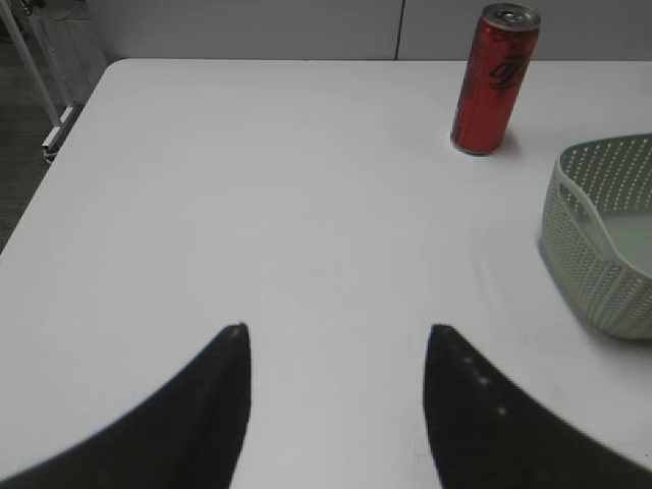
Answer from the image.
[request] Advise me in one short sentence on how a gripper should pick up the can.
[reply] Grip it around its sides with gentle pressure and keep it upright so it doesn't dent or spill.
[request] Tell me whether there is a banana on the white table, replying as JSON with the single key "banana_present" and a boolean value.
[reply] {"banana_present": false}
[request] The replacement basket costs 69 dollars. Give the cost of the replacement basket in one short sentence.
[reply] The replacement basket costs 69 dollars.
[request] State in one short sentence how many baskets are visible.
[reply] There is one basket visible.
[request] Is the red drink can located at (494,80) more remote from the camera than the point at (201,131)?
[reply] no
